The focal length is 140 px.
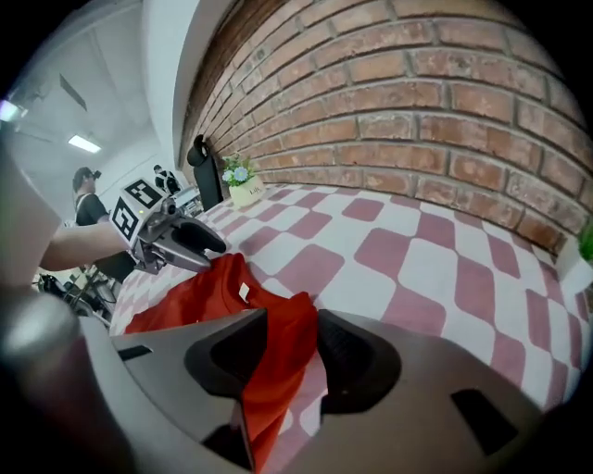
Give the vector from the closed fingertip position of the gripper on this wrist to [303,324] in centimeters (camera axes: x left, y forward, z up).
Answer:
(-1.8, 3.1, -3.8)

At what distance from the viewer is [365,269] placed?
166mm

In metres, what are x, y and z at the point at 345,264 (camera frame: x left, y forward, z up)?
(-0.070, 0.182, -0.032)

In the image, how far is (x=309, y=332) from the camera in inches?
5.32

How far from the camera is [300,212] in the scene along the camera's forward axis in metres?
0.319

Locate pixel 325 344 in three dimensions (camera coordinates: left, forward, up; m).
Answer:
(-0.022, 0.081, -0.071)

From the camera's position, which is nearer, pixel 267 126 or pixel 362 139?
pixel 362 139

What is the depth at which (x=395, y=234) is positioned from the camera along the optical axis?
191 millimetres

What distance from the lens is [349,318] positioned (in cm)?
7.7

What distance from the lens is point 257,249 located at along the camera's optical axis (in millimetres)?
263

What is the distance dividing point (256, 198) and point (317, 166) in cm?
22.5

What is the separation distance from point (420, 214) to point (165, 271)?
0.625 meters

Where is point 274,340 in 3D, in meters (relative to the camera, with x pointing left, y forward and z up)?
(0.021, 0.133, -0.109)

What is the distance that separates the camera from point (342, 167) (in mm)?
321

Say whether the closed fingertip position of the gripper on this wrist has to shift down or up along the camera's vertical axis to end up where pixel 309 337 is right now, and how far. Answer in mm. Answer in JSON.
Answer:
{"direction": "down", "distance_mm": 51}

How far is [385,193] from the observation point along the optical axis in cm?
28.2

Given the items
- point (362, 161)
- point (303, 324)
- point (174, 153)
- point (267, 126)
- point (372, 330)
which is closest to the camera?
point (372, 330)

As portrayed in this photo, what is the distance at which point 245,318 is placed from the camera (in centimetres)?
8.0

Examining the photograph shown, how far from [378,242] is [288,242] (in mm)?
150

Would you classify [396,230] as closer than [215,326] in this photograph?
No

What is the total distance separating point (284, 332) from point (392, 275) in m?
0.142

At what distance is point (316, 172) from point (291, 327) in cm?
39.8

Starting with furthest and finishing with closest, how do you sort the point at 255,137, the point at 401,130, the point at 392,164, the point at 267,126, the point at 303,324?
1. the point at 255,137
2. the point at 267,126
3. the point at 392,164
4. the point at 401,130
5. the point at 303,324

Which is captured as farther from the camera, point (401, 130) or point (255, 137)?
point (255, 137)

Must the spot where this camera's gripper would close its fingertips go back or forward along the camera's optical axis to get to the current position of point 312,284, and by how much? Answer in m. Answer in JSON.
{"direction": "forward", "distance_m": 0.067}

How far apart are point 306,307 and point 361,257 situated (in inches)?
4.01

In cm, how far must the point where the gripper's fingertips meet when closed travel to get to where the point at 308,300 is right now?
4.9
